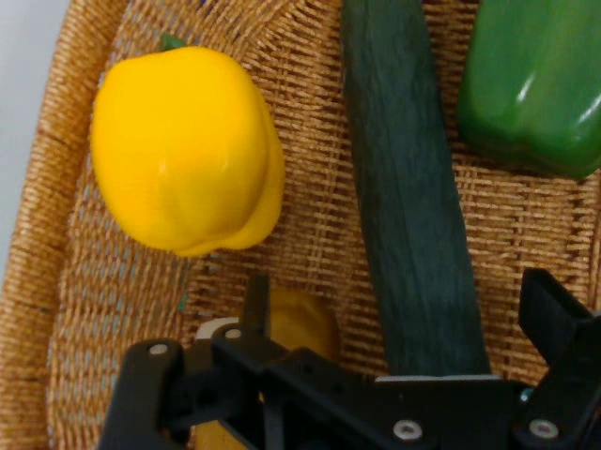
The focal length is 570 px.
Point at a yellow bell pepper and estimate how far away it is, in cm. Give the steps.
Location: (183, 151)
Opposite edges: (166, 51), (206, 252)
Size in pixels = √((206 - 166)² + (252 - 51)²) = 205 px
Real size ≈ 8.1 cm
Distance = focal length · real size / size in pixels = 570 · 8.1 / 205 = 22.5 cm
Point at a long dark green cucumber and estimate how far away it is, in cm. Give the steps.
Location: (404, 170)
Opposite edges: (359, 196), (455, 179)
Size in pixels = √((455 - 359)² + (196 - 179)²) = 97 px
Real size ≈ 3.7 cm
Distance = focal length · real size / size in pixels = 570 · 3.7 / 97 = 21.7 cm
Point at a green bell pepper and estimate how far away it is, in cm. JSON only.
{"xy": [539, 75], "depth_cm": 18.8}
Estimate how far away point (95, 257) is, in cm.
25.2
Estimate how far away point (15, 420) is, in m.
0.22
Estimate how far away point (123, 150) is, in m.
0.21
